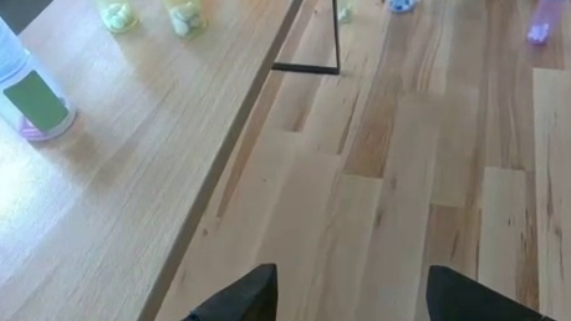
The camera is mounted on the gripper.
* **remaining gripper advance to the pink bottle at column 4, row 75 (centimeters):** 10.8
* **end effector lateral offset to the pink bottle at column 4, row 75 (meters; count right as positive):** -0.166
